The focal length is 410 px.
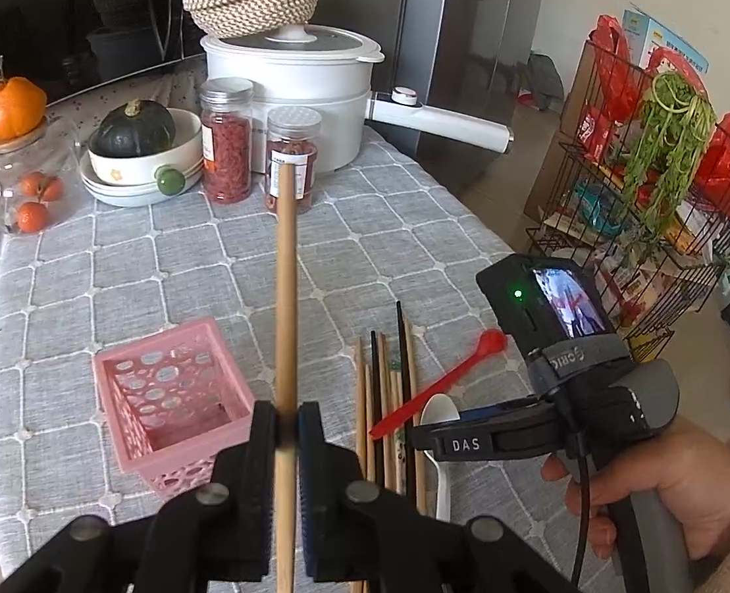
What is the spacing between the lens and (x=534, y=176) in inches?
56.61

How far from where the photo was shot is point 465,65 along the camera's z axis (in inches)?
27.32

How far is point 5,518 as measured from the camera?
0.560ft

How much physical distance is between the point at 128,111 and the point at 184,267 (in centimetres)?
21.7

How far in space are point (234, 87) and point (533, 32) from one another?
1.158m

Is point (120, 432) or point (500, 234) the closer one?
point (120, 432)

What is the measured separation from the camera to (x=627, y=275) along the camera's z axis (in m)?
0.520

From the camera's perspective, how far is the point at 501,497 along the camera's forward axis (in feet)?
0.898

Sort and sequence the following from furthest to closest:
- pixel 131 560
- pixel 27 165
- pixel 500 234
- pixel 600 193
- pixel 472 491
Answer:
pixel 500 234 → pixel 600 193 → pixel 27 165 → pixel 472 491 → pixel 131 560

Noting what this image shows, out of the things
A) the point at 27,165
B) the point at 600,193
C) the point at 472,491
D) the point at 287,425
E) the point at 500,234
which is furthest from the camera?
the point at 500,234

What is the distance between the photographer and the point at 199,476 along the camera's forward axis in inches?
8.06

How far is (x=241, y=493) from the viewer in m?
0.076

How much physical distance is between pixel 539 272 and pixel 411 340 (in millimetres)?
180

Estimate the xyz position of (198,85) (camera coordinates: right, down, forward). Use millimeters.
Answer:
(-281, -386, 613)

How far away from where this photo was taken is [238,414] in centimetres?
23.9

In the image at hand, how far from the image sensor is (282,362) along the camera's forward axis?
0.439 ft

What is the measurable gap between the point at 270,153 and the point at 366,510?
1.318 feet

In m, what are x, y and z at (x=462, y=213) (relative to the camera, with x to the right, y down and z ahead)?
(0.132, -0.109, 0.524)

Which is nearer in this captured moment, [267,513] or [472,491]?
[267,513]

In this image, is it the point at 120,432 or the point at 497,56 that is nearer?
the point at 120,432

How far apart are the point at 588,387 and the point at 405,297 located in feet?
0.839

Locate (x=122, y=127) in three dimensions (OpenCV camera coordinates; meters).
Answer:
(-0.271, -0.203, 0.378)

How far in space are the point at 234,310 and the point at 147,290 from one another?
0.090 metres
